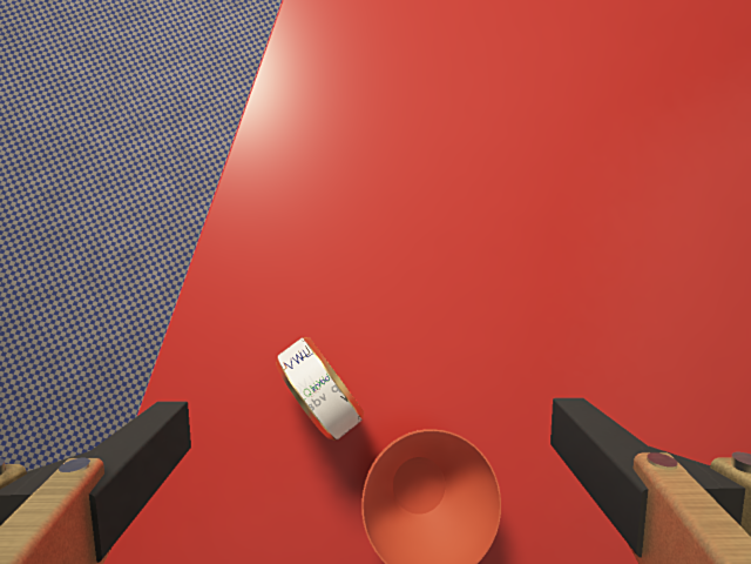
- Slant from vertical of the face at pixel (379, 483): 37°
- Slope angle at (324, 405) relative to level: 16°
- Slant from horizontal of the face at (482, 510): 64°
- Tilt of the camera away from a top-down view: 12°
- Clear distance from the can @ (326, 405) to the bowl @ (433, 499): 0.029 m
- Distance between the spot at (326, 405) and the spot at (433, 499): 0.156 m
